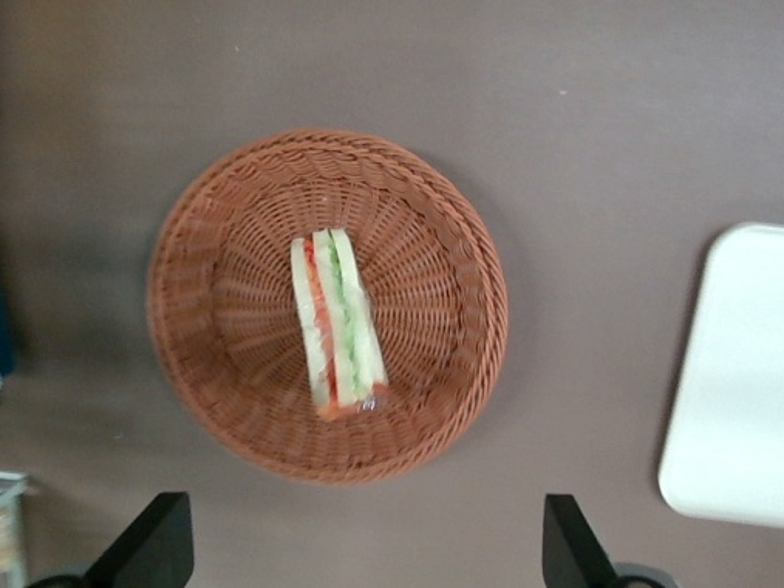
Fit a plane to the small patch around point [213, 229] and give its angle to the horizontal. ~61°
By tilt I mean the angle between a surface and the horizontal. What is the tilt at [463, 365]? ~58°
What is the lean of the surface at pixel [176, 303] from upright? ~32°
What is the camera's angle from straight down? ~14°
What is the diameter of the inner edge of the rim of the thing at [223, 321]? ~27.2 centimeters
